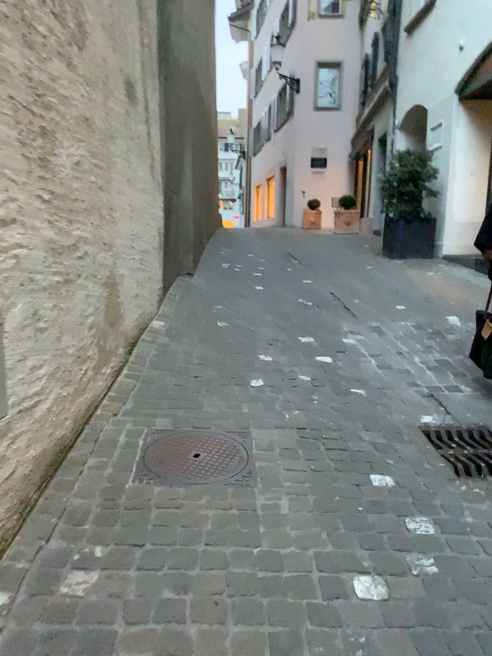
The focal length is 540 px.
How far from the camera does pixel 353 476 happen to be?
2.30 metres

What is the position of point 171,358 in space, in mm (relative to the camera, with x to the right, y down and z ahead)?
(-483, 250, 3576)

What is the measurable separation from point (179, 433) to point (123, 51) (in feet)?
7.76

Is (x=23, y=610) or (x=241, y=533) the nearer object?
(x=23, y=610)

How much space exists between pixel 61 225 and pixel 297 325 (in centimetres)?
266

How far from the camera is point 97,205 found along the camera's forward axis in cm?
265

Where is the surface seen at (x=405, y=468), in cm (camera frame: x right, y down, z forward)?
(70, 65, 239)

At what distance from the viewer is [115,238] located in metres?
3.07

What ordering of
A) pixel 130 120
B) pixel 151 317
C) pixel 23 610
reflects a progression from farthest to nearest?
pixel 151 317
pixel 130 120
pixel 23 610

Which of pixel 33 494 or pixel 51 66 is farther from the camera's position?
pixel 51 66

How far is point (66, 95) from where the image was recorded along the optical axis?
2.21 metres

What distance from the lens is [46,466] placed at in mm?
2037

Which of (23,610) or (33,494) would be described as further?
(33,494)

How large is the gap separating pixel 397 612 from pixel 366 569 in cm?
18

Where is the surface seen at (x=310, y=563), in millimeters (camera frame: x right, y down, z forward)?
(211, 786, 1758)

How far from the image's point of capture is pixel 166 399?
9.78 feet

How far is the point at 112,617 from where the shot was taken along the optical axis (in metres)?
1.51

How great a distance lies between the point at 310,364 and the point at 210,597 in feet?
7.13

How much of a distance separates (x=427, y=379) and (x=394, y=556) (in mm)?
1814

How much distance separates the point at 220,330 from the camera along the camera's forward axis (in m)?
4.24

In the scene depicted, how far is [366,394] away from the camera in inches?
125

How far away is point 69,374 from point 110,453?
1.34ft

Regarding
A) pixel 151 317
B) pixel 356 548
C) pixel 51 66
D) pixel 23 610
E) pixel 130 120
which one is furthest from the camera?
pixel 151 317
